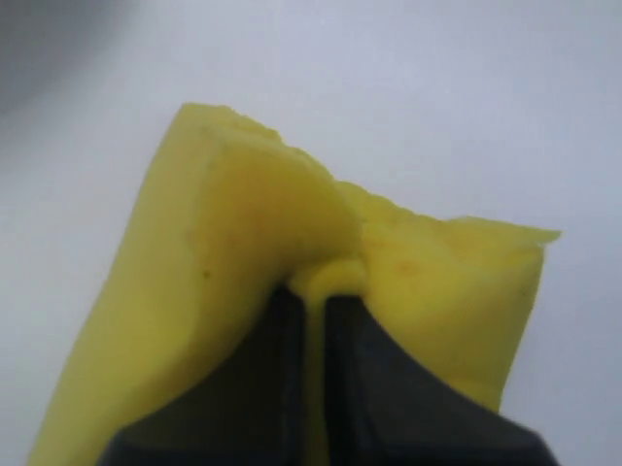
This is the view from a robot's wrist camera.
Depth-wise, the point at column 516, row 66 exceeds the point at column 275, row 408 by 10.1 centimetres.
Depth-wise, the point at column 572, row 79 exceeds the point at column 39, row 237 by 2.7 centimetres.
